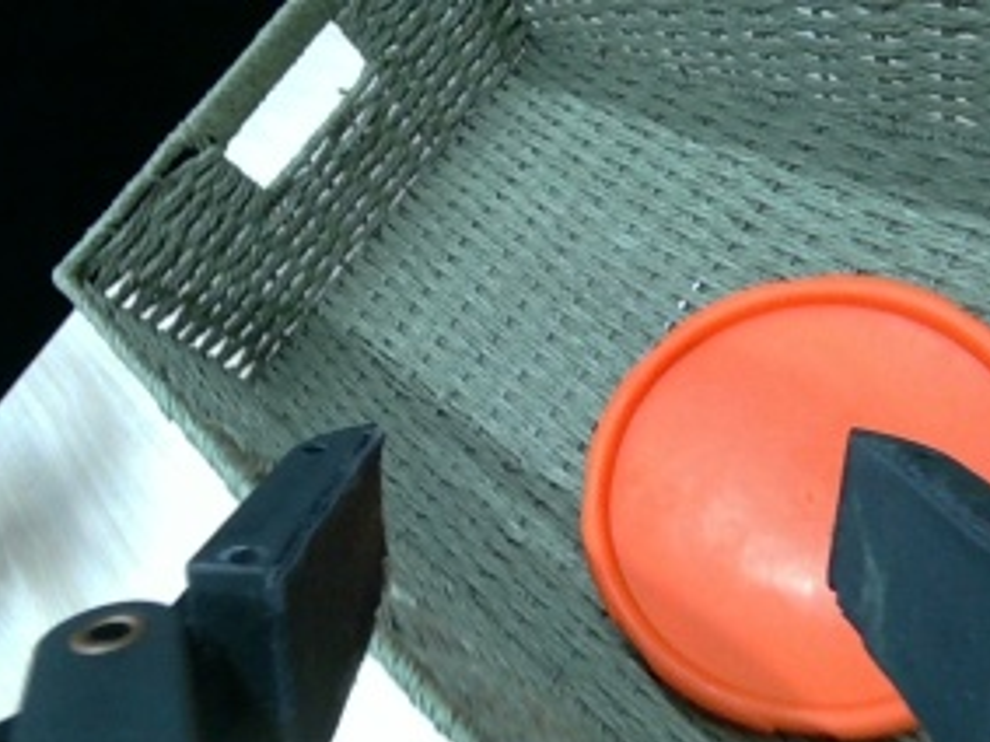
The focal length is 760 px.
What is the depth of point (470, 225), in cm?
38.8
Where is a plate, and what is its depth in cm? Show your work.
Position in the image: (774, 509)
Edges: (655, 674), (984, 325)
Apparent span = √((984 - 655)² + (674 - 325)²) = 480 px
True span ≈ 14.9 cm
Depth = focal length × true span / apparent span = 760 × 14.9 / 480 = 23.6 cm
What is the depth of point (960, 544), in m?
0.075
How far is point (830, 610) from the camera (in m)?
0.225
